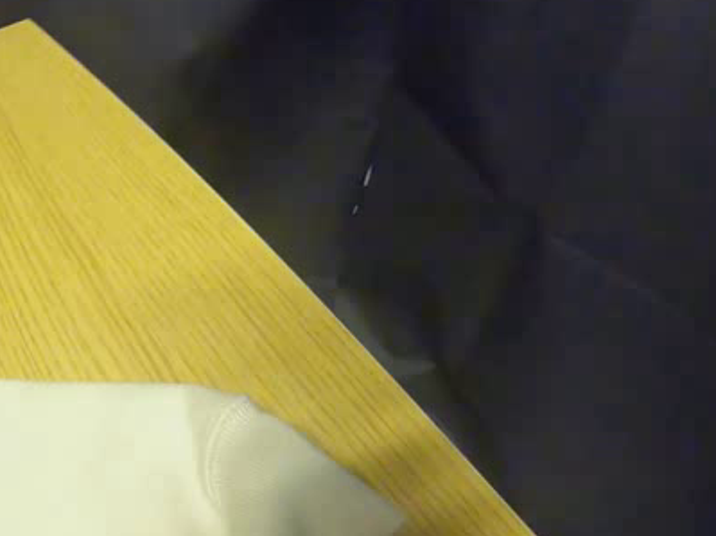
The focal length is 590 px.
> Roughly how far is the spot at (436, 33) from the spot at (654, 27) in the actual scene? Tell me briefly.
Around 20.1 centimetres.
> what is distance of the spot at (151, 466) to the camera
Answer in a sentence.
Its depth is about 14.3 centimetres.
> What distance separates the spot at (104, 386) from the spot at (515, 266)? Answer in a sentence.
I get 38.6 centimetres.
> Is the spot at (515, 266) nearer to the camera than the spot at (104, 386), or the other way round? Answer in a sentence.
The spot at (104, 386) is closer to the camera.
> Estimate the distance from the camera to the spot at (436, 33). Tell me briefly.
About 46.0 centimetres.
